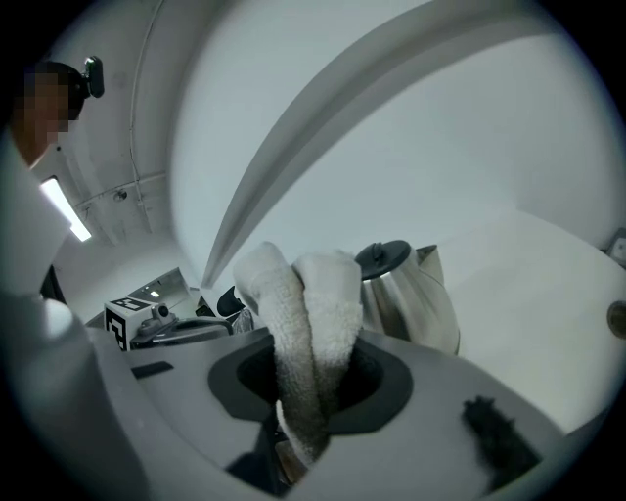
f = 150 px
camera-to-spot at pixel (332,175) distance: 57.0 cm
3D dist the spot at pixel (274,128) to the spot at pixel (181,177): 140.6 cm
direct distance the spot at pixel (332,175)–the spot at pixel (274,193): 35.5 cm
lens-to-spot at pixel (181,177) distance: 112.9 cm
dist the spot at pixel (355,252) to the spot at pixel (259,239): 68.4 cm
